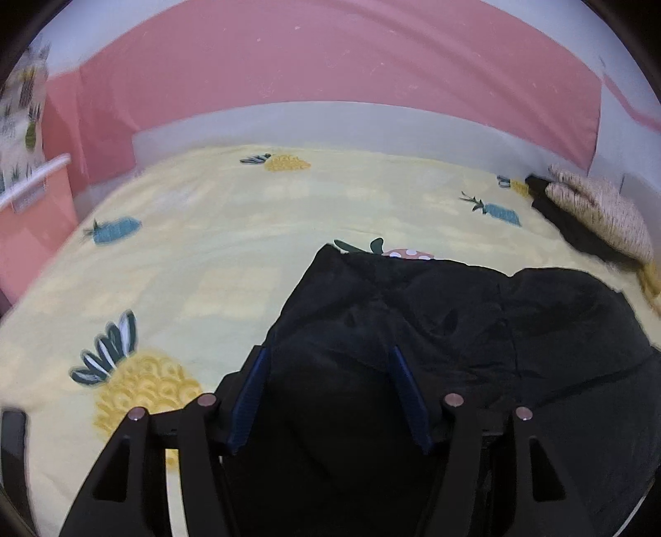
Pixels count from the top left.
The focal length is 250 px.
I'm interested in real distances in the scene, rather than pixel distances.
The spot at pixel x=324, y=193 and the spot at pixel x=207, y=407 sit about 43.8 cm from each other.
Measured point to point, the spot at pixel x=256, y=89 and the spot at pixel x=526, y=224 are 77.9 cm apart.
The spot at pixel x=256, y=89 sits 52.8 cm from the camera.
